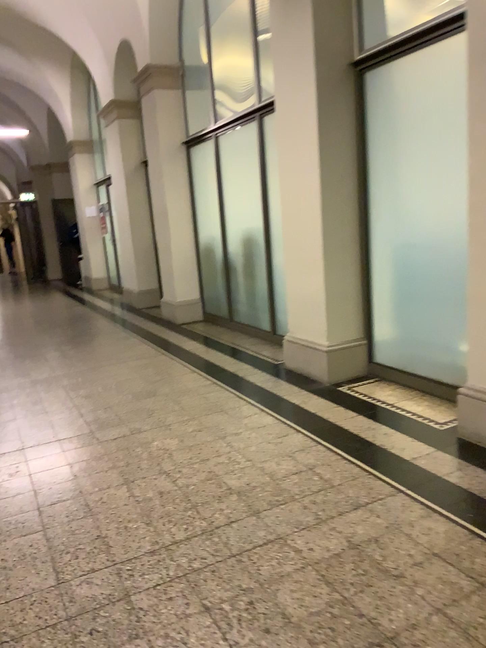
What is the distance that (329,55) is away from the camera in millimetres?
3607

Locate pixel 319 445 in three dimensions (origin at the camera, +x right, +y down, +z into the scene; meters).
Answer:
(0.41, 0.68, 2.85)

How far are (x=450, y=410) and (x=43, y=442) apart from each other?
2.40 metres

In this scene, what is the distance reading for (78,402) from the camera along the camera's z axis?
12.6 ft

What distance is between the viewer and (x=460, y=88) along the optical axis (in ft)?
9.68

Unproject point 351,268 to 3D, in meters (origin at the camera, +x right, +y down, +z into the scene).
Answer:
(0.81, -0.36, 3.94)

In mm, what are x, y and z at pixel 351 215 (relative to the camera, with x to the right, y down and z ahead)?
(799, -739, 3904)

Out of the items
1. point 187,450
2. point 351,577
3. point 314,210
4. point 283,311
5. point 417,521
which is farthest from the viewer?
point 283,311

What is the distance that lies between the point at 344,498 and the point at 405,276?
1771mm

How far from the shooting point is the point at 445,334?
3.25 m

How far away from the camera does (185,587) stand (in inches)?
71.7

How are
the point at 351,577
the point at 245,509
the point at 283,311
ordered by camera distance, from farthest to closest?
the point at 283,311, the point at 245,509, the point at 351,577

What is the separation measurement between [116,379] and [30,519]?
6.77ft

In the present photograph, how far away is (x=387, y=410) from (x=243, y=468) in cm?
109

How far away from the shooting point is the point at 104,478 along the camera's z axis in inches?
104

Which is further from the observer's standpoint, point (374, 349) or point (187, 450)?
point (374, 349)

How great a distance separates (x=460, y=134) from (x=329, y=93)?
1.06 m

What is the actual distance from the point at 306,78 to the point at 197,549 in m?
2.98

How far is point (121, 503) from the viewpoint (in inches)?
94.2

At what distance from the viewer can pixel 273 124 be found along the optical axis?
13.0ft

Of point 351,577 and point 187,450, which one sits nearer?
point 351,577

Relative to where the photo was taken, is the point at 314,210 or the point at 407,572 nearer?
the point at 407,572

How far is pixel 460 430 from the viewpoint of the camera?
278cm
